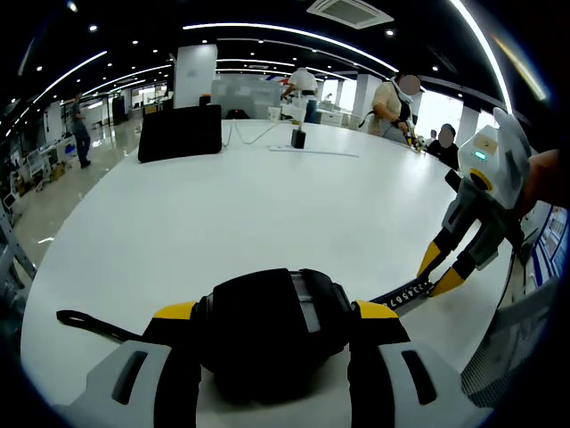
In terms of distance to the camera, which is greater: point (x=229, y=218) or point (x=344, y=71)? Point (x=344, y=71)
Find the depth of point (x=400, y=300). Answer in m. 0.14 m
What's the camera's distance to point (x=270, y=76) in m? 5.08 m
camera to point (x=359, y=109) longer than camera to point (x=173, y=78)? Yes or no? Yes
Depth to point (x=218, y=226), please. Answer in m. 0.24 m
